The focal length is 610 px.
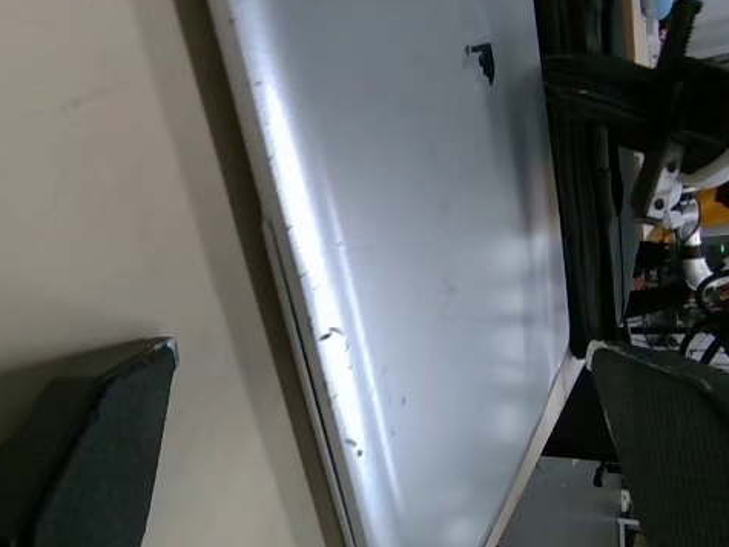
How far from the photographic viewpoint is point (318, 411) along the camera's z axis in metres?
0.125

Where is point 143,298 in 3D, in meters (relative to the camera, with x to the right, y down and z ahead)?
(-0.036, 0.004, 0.095)

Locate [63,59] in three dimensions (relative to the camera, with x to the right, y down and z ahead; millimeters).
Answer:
(-44, -31, 86)

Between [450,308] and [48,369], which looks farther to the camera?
[450,308]

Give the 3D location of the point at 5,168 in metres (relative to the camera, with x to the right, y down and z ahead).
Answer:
(-0.048, -0.014, 0.078)

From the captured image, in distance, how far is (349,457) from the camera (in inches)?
5.10

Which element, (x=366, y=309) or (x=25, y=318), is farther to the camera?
(x=366, y=309)

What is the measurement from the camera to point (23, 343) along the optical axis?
0.255ft

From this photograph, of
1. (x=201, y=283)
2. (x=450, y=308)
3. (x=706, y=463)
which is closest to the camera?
(x=706, y=463)

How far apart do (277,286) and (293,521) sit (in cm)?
5.1

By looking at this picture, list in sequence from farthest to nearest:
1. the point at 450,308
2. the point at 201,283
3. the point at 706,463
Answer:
the point at 450,308 > the point at 201,283 > the point at 706,463

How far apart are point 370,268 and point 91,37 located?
0.068 meters

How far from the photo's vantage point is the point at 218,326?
0.106m

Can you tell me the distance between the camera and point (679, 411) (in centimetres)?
8.0

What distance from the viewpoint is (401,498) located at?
14.7 cm

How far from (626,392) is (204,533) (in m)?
0.075

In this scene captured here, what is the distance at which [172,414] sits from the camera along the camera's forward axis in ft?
0.317

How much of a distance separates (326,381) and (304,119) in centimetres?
5.1

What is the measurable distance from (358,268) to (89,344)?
0.057 metres

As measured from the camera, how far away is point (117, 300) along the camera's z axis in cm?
9.1

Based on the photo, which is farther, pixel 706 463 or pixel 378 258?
pixel 378 258

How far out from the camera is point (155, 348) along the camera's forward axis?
0.085 m

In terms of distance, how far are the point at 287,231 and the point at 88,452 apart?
0.186 ft
